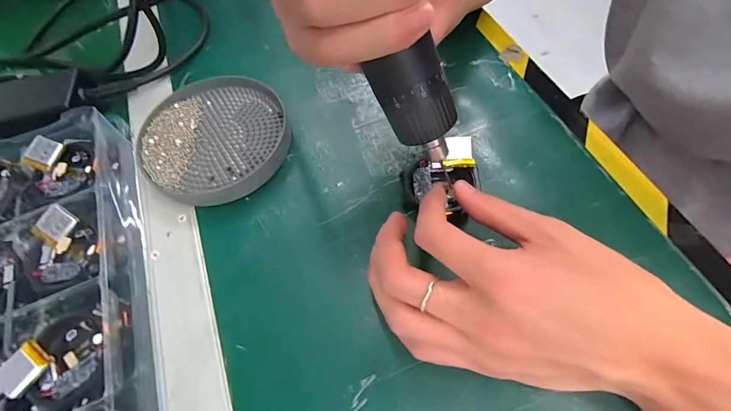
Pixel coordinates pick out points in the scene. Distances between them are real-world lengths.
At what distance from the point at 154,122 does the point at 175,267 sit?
124mm

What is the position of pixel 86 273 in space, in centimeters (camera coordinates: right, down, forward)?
(-17.7, 4.3, 22.5)

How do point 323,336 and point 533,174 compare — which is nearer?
point 323,336

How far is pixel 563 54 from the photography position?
51.15 inches

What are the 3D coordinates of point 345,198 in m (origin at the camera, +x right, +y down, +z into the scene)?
(-0.015, -0.005, 0.258)

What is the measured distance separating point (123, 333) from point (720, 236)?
0.49 metres

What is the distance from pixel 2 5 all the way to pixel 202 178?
17.69 inches

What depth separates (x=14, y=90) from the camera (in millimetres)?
320

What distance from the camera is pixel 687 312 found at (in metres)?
0.15

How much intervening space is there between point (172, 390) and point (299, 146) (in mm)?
183

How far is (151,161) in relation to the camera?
10.49 inches

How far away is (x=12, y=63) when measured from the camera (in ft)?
1.23

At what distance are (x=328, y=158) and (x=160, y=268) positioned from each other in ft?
0.46

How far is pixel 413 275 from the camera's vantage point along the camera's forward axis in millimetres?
179

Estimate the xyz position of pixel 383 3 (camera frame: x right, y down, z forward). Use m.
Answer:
(0.006, -0.074, 0.130)

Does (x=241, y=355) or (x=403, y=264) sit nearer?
(x=403, y=264)

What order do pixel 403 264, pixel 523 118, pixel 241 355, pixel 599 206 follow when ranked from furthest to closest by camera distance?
pixel 523 118, pixel 599 206, pixel 241 355, pixel 403 264

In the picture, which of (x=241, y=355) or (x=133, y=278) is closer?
(x=241, y=355)

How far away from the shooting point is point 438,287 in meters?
0.17

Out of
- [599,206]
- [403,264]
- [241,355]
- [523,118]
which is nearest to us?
[403,264]

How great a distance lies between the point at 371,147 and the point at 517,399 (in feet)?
0.62

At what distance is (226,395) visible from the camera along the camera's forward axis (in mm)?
203

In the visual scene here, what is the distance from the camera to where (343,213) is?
252 mm
